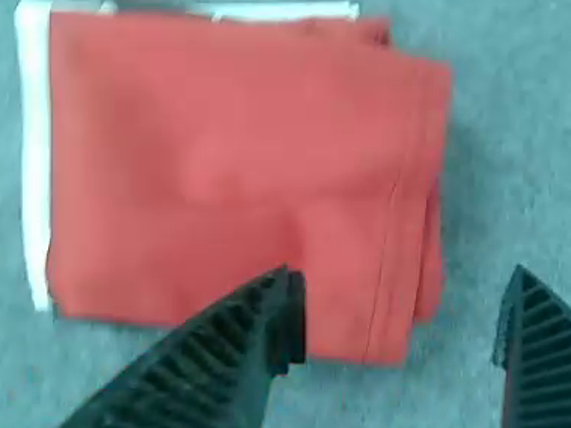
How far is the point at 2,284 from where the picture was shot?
0.318m

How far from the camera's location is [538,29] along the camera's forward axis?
382 millimetres

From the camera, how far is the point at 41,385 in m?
0.316

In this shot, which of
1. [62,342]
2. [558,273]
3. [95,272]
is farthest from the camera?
[558,273]

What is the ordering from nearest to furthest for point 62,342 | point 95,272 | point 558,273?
1. point 95,272
2. point 62,342
3. point 558,273

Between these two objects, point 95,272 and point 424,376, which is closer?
point 95,272

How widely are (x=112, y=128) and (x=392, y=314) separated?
0.461 ft

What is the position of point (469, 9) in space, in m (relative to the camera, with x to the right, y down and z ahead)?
(0.104, -0.116, 0.378)

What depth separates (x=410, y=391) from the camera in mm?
345

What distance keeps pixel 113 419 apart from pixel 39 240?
0.775ft

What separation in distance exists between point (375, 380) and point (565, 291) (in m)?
0.120

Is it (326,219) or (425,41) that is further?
(425,41)

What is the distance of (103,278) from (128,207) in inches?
1.20

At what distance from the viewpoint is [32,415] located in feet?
1.031

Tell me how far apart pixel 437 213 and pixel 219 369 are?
0.219 m

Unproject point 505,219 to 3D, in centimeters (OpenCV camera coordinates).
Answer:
(12.1, 0.3, 36.9)

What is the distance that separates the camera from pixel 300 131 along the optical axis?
0.294 metres

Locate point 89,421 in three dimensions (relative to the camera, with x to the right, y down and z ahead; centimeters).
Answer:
(-2.5, 2.7, 9.3)

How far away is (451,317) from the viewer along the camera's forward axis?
355 millimetres

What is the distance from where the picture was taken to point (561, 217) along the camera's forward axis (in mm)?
374

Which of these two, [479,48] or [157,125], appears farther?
[479,48]

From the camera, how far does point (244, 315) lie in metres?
0.120

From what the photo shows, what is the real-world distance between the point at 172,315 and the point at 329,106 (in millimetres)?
109
